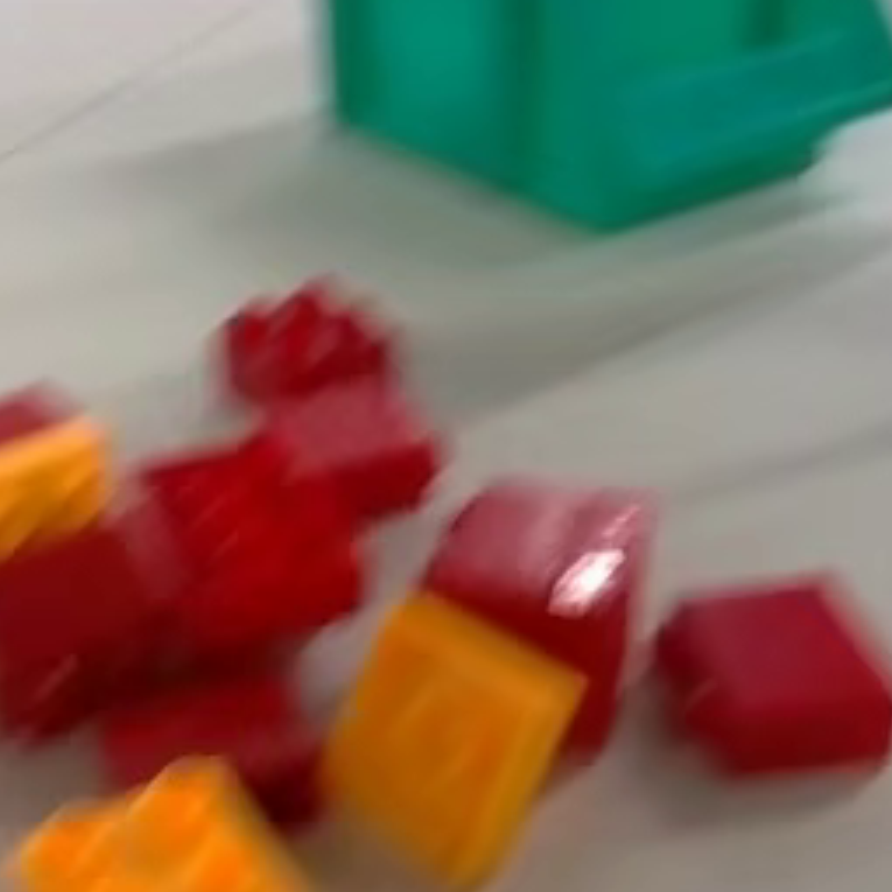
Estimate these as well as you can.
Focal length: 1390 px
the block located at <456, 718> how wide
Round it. Around 0.03 meters.
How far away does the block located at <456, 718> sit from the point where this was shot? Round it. Around 0.21 meters.
